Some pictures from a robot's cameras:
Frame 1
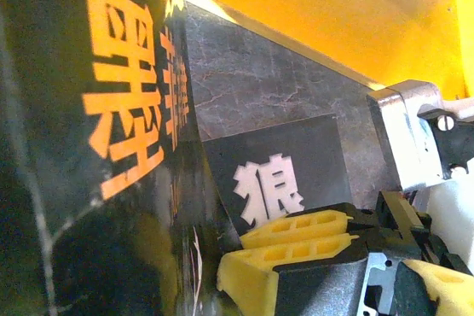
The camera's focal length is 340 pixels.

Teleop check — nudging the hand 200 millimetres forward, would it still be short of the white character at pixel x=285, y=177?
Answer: Nope
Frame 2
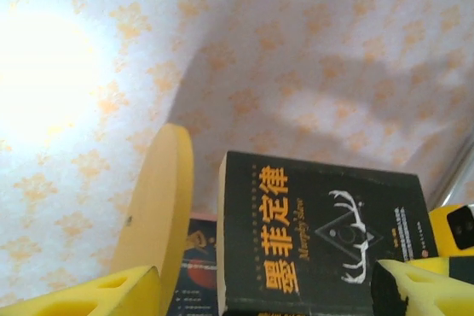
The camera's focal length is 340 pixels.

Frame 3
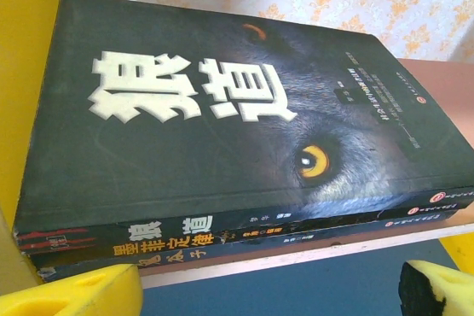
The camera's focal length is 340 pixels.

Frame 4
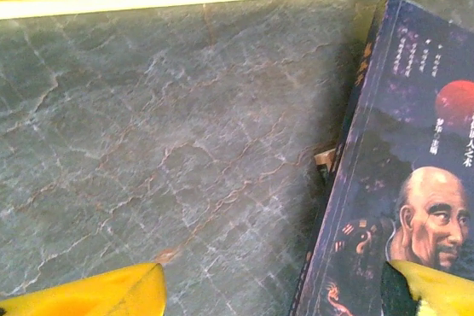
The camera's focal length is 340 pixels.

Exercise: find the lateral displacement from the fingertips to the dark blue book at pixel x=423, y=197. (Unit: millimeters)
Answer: 87 millimetres to the right
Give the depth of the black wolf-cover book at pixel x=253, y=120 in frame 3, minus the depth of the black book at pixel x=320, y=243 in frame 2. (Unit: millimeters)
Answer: -136 millimetres
